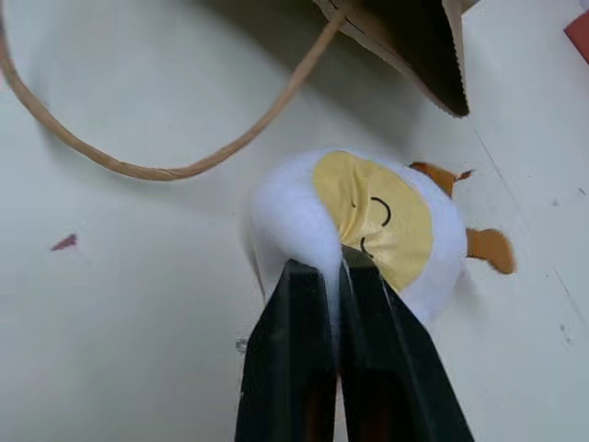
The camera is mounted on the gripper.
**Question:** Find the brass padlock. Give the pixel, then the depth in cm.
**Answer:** I can't answer that: there isn't a brass padlock in the photo.

